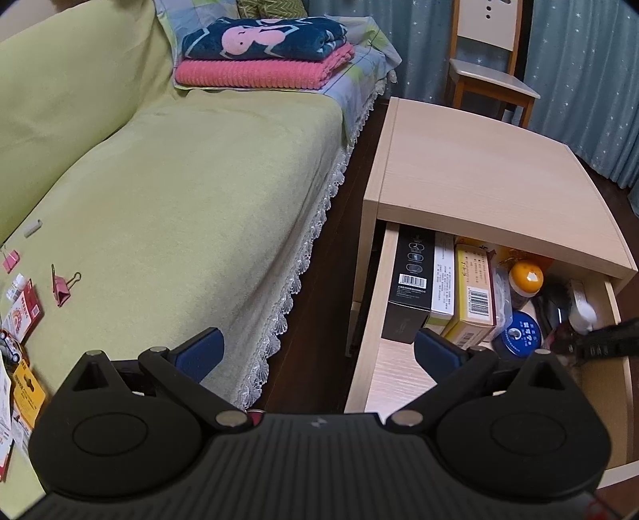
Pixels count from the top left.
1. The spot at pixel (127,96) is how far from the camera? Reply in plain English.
The camera sees the spot at pixel (127,96) at a depth of 624 millimetres.
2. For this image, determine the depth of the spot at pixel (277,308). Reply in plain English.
The spot at pixel (277,308) lies at roughly 541 millimetres from the camera.
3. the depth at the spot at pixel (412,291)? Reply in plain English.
The spot at pixel (412,291) has a depth from the camera of 286 millimetres.
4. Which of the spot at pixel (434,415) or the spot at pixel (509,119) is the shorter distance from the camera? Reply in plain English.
Between the spot at pixel (434,415) and the spot at pixel (509,119), the lens is nearest to the spot at pixel (434,415).
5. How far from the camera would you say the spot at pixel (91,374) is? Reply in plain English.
Relative to the camera, the spot at pixel (91,374) sits at a depth of 75 millimetres.
